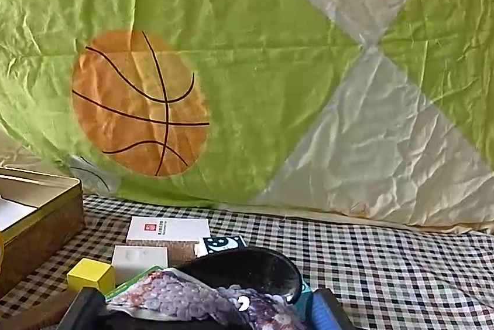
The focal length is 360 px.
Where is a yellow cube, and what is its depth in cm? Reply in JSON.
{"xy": [91, 275], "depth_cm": 25.2}
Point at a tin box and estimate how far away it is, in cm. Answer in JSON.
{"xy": [37, 218], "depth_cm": 29.5}
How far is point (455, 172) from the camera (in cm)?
35.3
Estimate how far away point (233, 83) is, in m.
0.350
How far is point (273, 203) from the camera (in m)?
0.406
